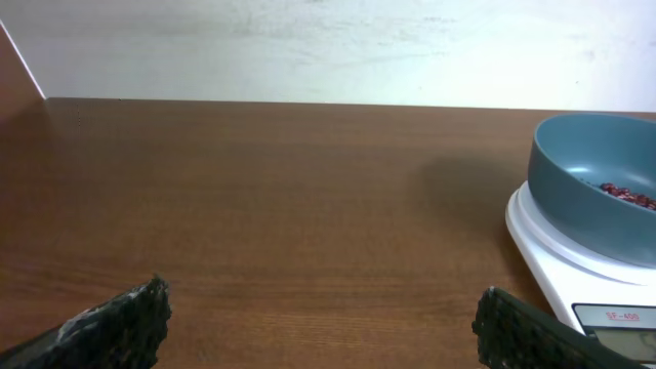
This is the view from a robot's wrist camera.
<question>how far left-right is the scale @ x=598, y=288 relative to the hand
[millimeters] A rough figure will do.</question>
<answer>right by 214 millimetres</answer>
<question>how far left-right is the bowl @ x=592, y=150 relative to the hand
[millimeters] A rough figure will do.</question>
<answer>right by 276 millimetres</answer>
<question>how far is the bowl @ x=592, y=150 in front of gripper along the direction its pointing
[millimeters] A rough figure will do.</question>
<answer>255 millimetres</answer>
